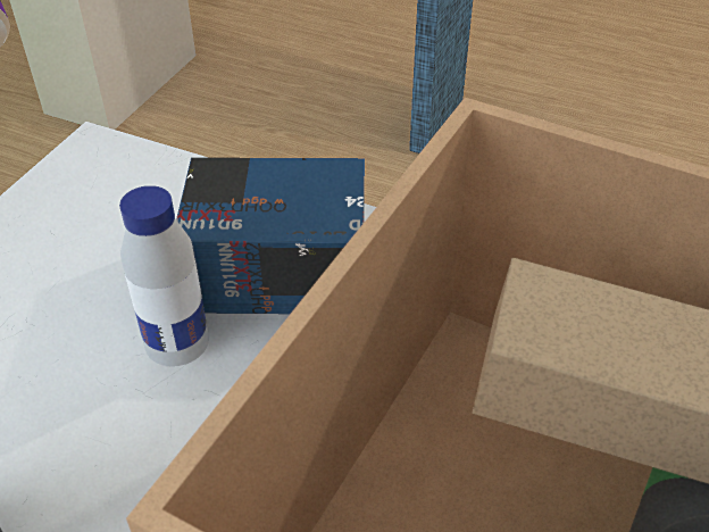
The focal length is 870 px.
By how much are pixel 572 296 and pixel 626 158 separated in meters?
0.094

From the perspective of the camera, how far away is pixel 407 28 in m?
2.381

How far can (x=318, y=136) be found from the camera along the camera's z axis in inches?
79.93

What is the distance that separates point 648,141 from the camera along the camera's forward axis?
201.4cm

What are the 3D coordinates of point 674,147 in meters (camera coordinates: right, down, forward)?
(0.731, -0.271, 1.998)

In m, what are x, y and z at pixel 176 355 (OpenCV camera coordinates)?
(-0.116, 0.058, 0.565)

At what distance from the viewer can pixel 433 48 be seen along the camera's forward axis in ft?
5.848

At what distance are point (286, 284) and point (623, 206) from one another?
0.736ft

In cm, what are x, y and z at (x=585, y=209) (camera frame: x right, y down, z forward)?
(13.0, -3.2, 49.1)

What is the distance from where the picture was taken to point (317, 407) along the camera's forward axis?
0.422 metres

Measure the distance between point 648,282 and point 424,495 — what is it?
17.8cm

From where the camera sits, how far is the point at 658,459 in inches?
14.79

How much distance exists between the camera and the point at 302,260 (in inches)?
22.35

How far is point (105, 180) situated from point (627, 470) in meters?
0.458

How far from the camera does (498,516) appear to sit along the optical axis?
491 millimetres

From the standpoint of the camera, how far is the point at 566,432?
15.00 inches
